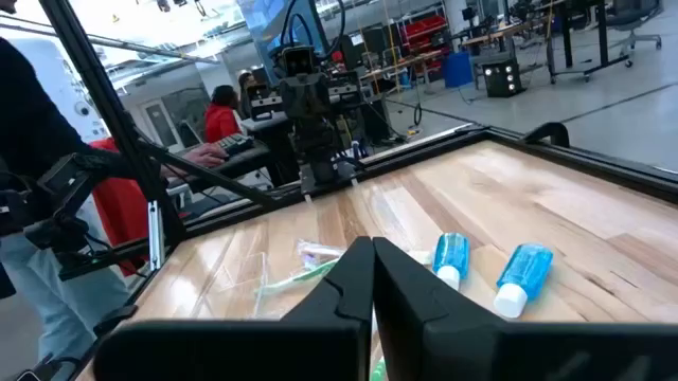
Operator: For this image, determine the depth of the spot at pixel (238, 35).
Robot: 480.4 cm.
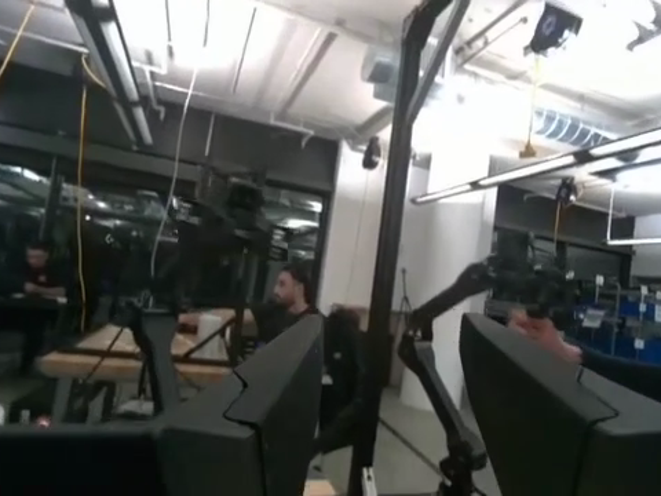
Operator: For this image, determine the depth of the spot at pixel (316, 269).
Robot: 518.4 cm.
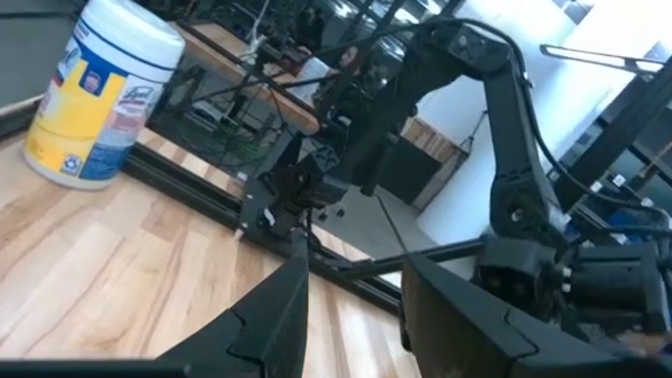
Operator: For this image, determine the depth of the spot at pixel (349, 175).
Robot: 61.7 cm.
